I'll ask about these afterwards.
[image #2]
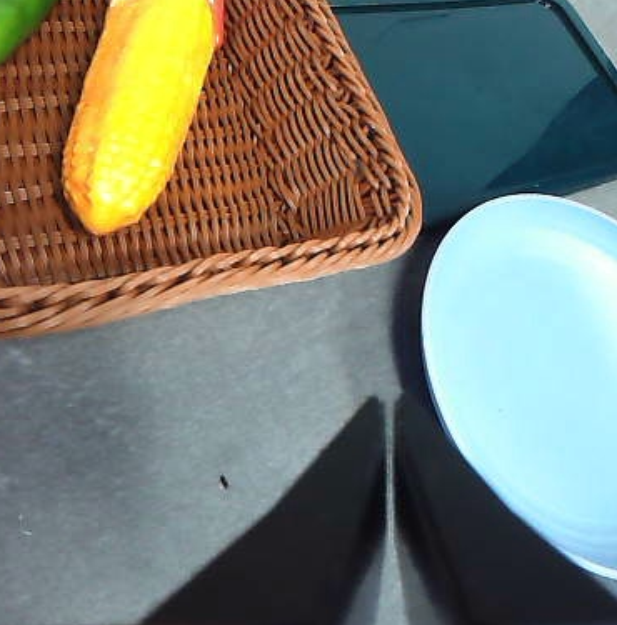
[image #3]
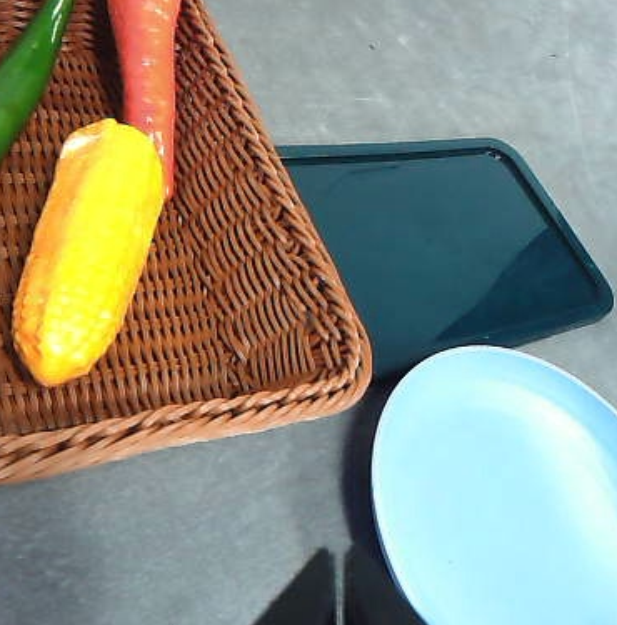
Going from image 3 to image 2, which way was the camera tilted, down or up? down
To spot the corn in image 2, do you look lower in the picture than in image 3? no
